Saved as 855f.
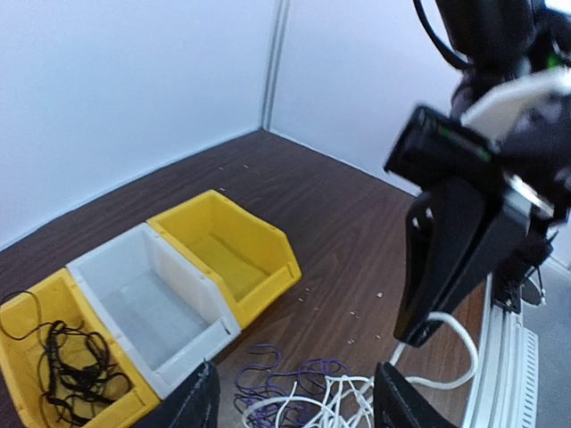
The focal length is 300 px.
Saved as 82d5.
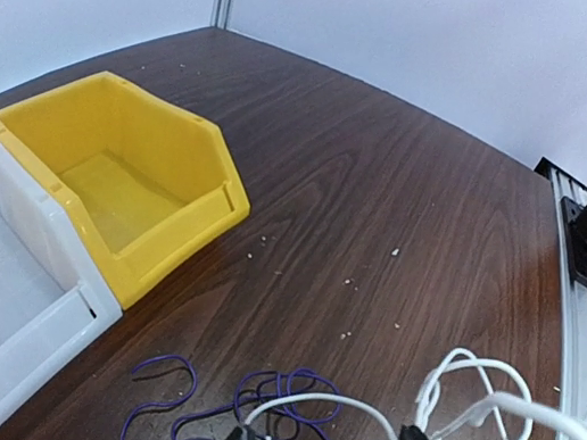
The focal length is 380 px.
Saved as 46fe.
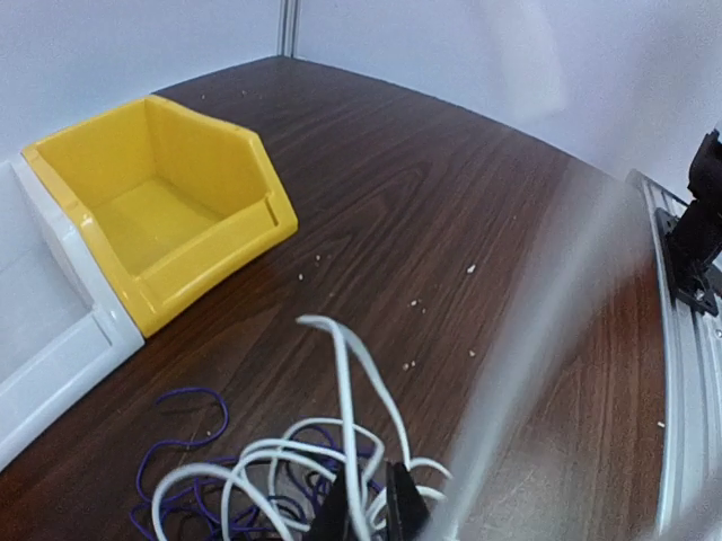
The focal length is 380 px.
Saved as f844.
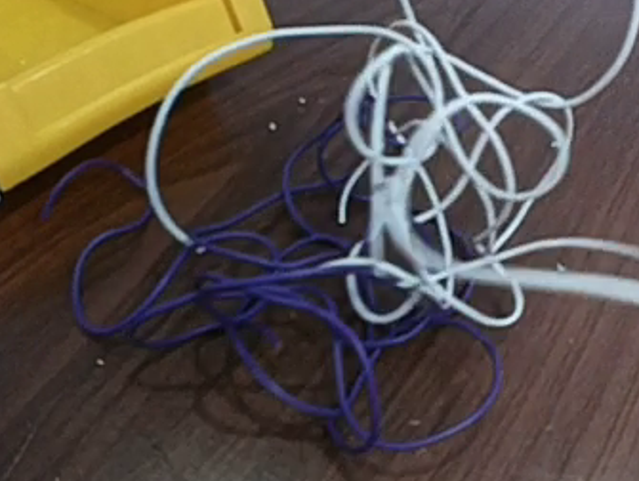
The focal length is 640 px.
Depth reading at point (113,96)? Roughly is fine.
19 centimetres.

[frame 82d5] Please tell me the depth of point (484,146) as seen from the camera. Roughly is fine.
55 centimetres.

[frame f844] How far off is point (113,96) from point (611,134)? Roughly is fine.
22 centimetres.

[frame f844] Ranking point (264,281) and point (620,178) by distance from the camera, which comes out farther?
Point (620,178).

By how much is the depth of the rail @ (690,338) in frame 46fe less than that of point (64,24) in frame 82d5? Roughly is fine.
20 centimetres.

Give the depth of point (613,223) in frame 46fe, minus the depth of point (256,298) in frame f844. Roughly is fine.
19 centimetres.

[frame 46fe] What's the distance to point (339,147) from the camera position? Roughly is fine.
38 centimetres.

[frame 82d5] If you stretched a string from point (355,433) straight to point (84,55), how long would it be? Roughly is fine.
64 centimetres.

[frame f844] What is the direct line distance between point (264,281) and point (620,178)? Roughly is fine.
17 centimetres.

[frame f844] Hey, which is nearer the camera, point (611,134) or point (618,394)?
Point (618,394).

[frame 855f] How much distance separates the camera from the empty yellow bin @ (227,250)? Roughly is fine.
46 centimetres.

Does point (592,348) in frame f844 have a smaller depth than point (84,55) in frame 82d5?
Yes.

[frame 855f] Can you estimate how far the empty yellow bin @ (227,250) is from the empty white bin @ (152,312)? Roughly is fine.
16 centimetres.

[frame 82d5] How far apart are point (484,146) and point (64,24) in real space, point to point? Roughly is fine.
68 centimetres.

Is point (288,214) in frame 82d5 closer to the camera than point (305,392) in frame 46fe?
No.

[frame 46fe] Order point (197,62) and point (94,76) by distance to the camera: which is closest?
Point (94,76).

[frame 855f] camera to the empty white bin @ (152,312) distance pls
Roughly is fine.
34 centimetres.

